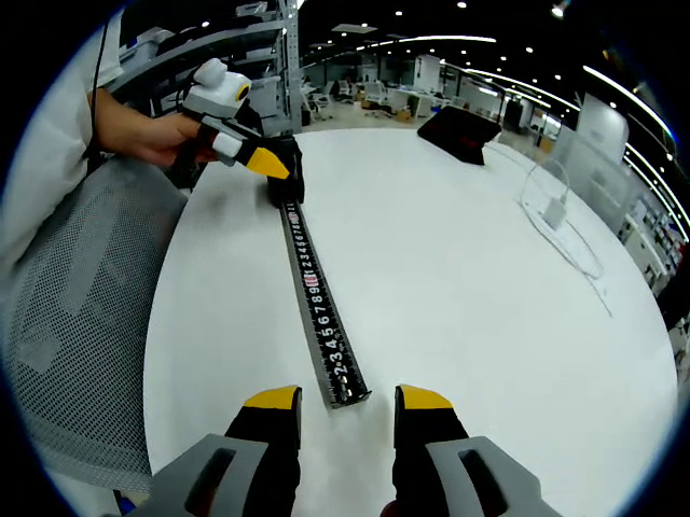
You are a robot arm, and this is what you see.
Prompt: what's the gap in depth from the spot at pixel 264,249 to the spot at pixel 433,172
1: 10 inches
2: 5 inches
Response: 2

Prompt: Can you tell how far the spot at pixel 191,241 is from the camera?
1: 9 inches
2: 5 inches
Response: 1

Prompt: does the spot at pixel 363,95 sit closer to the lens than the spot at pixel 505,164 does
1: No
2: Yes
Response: 1

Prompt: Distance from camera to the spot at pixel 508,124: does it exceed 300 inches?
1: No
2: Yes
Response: 1

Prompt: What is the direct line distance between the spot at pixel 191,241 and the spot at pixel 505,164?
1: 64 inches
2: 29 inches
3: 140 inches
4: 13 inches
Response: 2

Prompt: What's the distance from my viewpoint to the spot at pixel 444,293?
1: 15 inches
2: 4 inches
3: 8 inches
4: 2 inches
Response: 3

